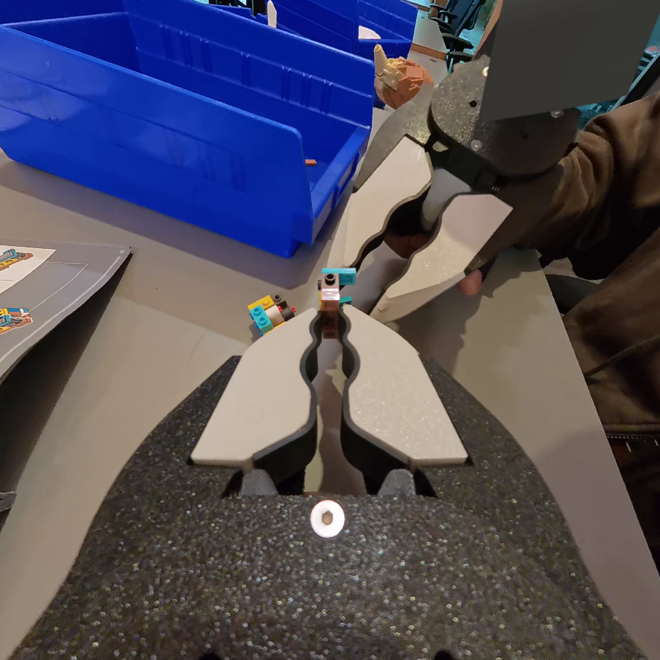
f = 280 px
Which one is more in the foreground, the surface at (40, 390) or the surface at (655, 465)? surface at (40, 390)
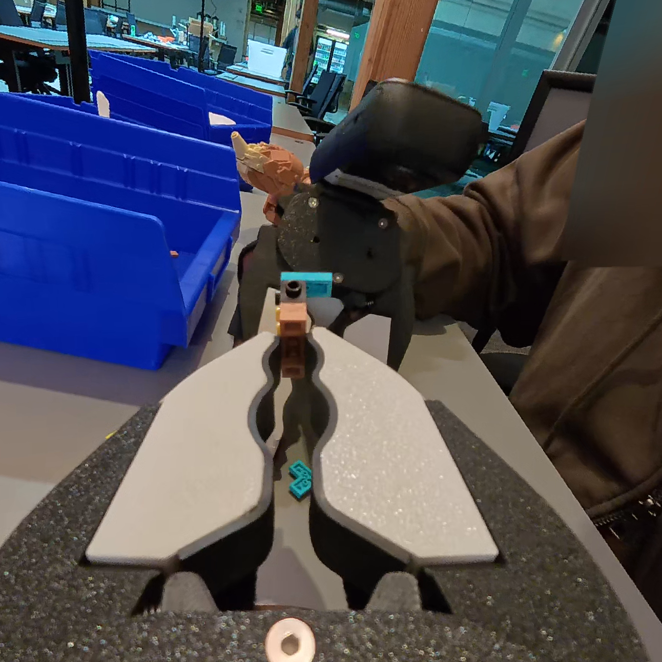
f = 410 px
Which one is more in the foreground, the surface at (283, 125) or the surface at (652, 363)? surface at (652, 363)
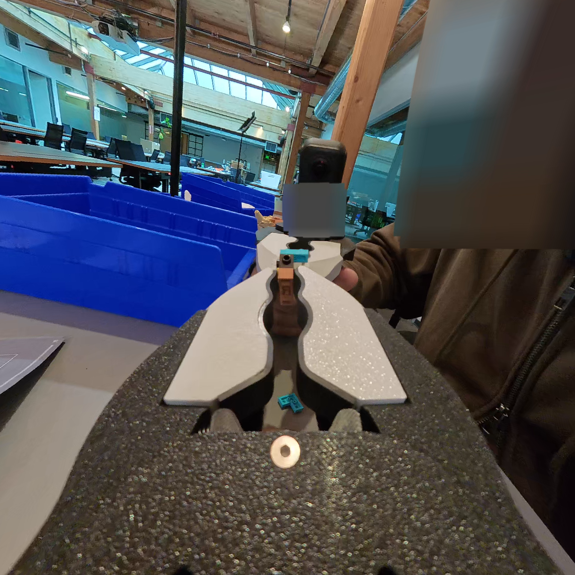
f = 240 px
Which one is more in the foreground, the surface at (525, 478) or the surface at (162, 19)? surface at (525, 478)
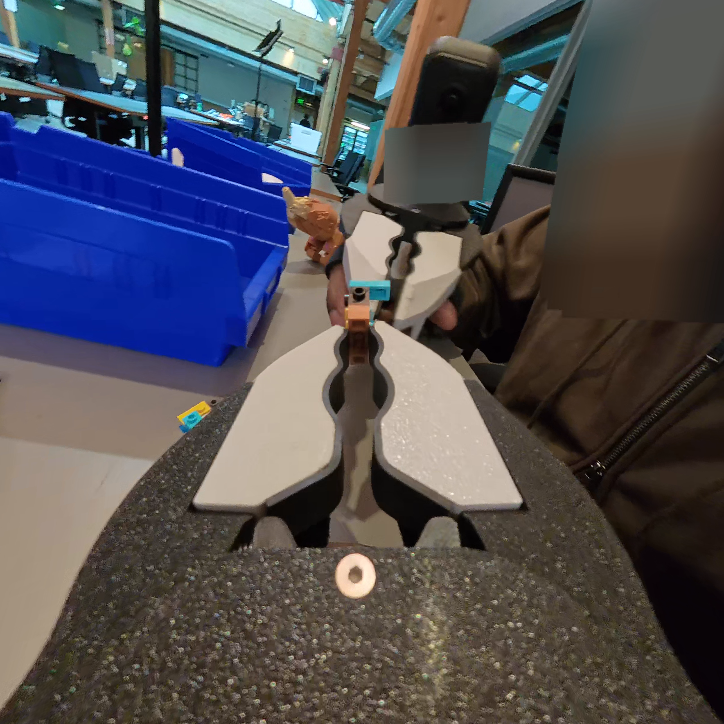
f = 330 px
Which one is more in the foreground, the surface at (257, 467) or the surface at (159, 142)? surface at (257, 467)
